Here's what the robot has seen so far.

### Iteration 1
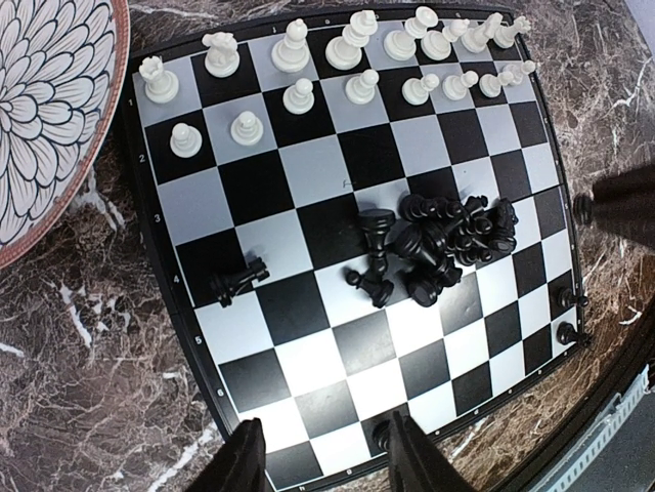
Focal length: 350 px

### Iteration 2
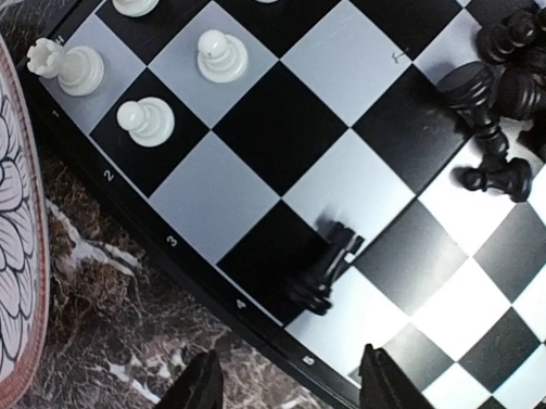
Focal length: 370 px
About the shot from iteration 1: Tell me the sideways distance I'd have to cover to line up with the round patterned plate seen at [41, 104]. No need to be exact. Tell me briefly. Probably 6 in to the left.
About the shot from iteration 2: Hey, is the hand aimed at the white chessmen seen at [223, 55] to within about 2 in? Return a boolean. false
